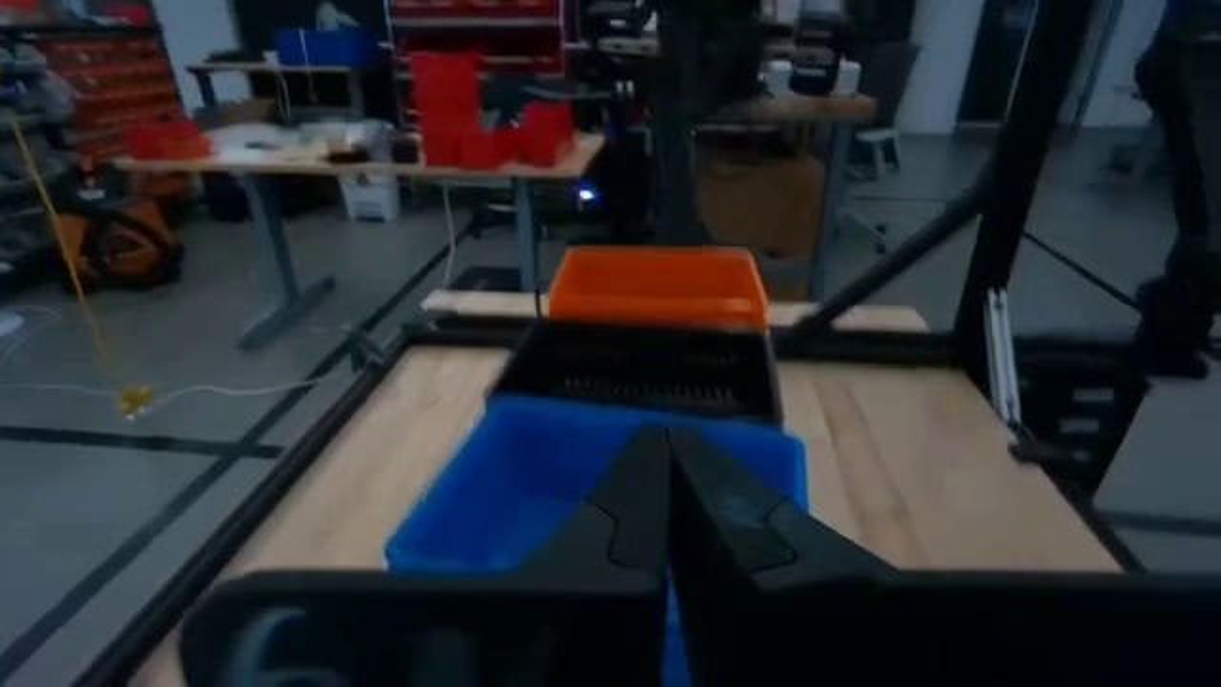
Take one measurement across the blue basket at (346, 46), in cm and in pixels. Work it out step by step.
Actual span ≈ 68.0 cm
Edge pixels: (277, 47), (374, 47)
Span in the image = 374 - 277 = 97 px
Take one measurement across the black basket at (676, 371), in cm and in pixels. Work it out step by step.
Actual span ≈ 16.3 cm
Edge pixels: (517, 350), (774, 380)
Span in the image = √((774 - 517)² + (380 - 350)²) = 259 px
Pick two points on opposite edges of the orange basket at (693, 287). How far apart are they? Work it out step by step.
Actual span ≈ 16.7 cm
Edge pixels: (556, 278), (764, 290)
Span in the image = √((764 - 556)² + (290 - 278)²) = 208 px
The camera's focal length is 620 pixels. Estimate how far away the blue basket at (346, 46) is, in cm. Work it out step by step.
Depth = focal length · actual span / span in the image = 620 · 68.0 / 97 = 434.6 cm
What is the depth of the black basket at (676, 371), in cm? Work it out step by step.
Depth = focal length · actual span / span in the image = 620 · 16.3 / 259 = 39.0 cm
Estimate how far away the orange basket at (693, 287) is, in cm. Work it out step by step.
Depth = focal length · actual span / span in the image = 620 · 16.7 / 208 = 49.8 cm
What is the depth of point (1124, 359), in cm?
77.6
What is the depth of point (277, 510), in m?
0.555
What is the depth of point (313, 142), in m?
2.604
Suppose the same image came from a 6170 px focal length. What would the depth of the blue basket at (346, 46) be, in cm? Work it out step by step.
Depth = focal length · actual span / span in the image = 6170 · 68.0 / 97 = 4325.4 cm
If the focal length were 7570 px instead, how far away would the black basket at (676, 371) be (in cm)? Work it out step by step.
Depth = focal length · actual span / span in the image = 7570 · 16.3 / 259 = 476.4 cm
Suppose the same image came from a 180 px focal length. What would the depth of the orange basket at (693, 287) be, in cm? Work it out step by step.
Depth = focal length · actual span / span in the image = 180 · 16.7 / 208 = 14.5 cm
